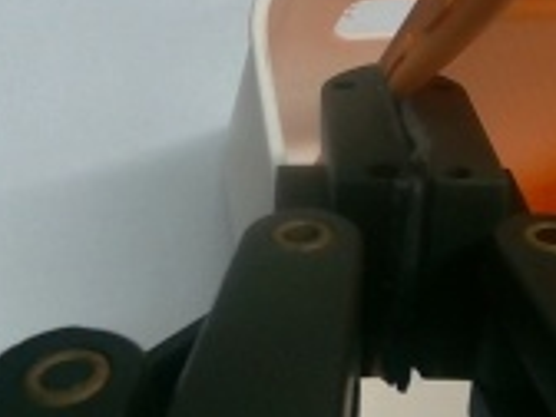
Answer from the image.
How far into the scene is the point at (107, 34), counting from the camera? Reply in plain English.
Its depth is about 0.226 m.
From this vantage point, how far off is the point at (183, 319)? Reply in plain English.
Roughly 0.213 m from the viewpoint.
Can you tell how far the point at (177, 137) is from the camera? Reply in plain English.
Depth: 0.224 m.
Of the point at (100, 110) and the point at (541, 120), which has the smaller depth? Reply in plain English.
It looks like the point at (541, 120) is nearer.
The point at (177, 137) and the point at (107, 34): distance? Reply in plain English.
Roughly 0.038 m in a straight line.
